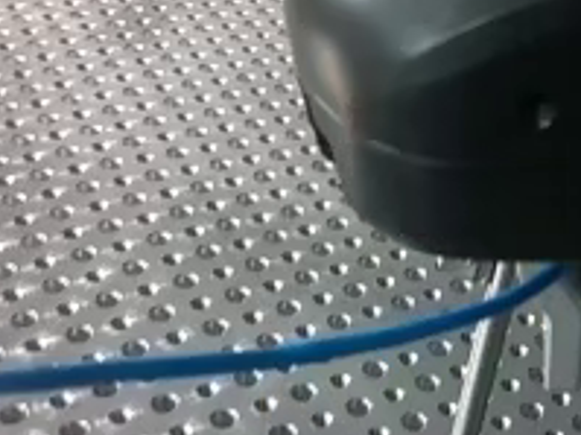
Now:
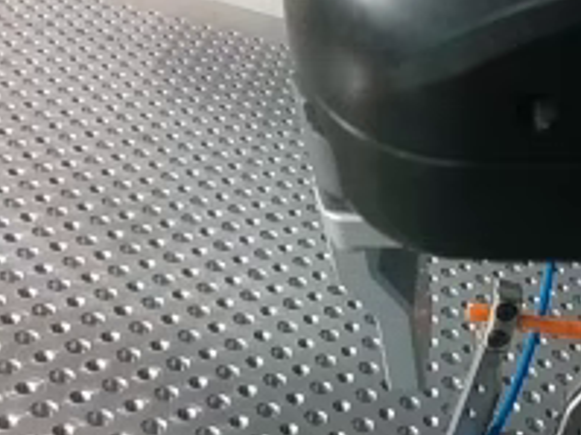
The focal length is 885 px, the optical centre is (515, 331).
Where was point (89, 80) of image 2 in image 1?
out of view
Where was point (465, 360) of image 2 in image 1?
out of view
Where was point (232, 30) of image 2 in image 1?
out of view
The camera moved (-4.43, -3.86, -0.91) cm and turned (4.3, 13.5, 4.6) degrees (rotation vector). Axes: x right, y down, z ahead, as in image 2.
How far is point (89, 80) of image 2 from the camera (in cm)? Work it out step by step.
In image 1: out of view, so can't triangulate
Depth by eye ≈ 56.8 cm
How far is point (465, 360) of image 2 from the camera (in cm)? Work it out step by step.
In image 1: out of view, so can't triangulate
Depth by eye ≈ 44.1 cm
